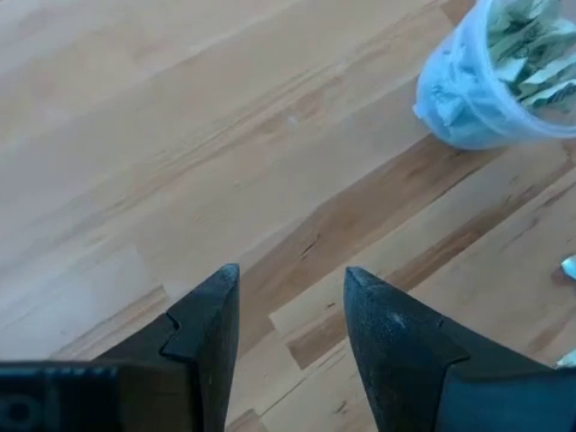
The camera's distance to point (100, 46) comes out to 25.1 cm.
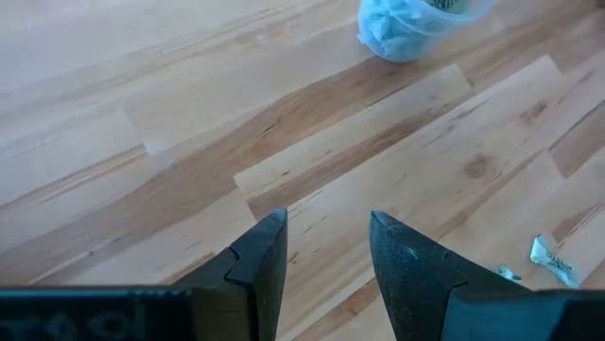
The camera's distance to point (205, 37) comes out to 27.3 cm.
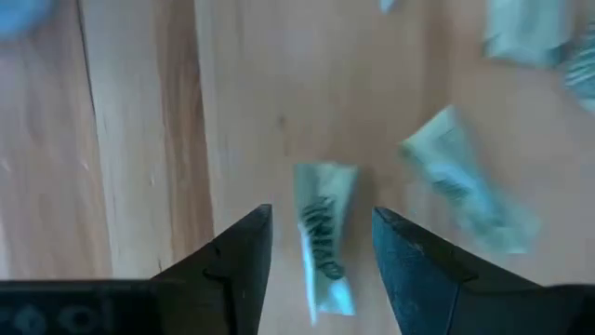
The camera's distance to point (54, 169) comes out to 12.2 cm.
